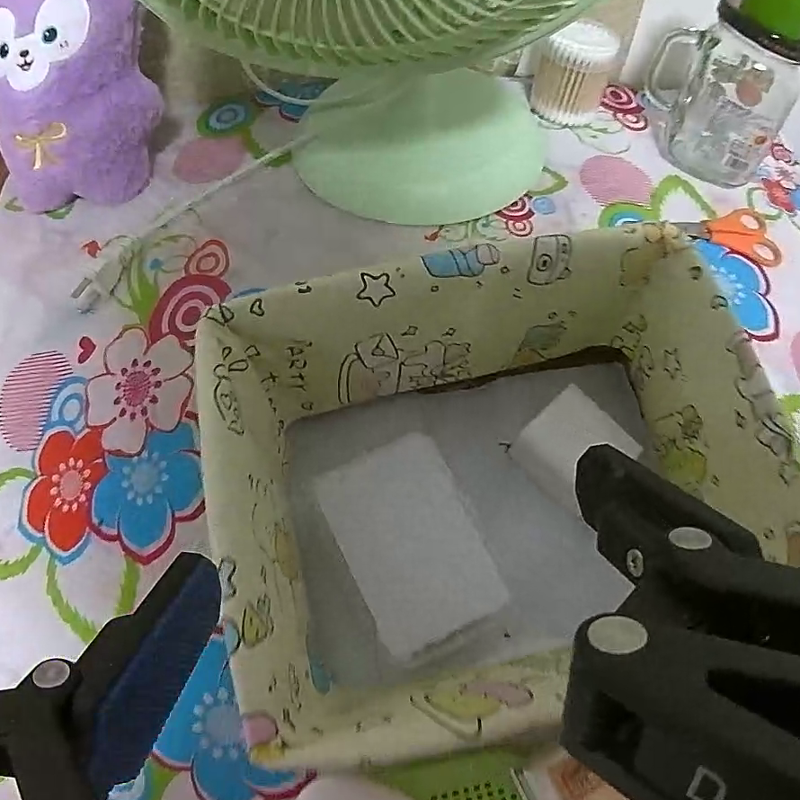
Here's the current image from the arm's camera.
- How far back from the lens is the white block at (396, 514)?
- I'd say 8.3 in.
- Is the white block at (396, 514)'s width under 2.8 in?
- yes
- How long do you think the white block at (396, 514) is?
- Roughly 3.1 in.
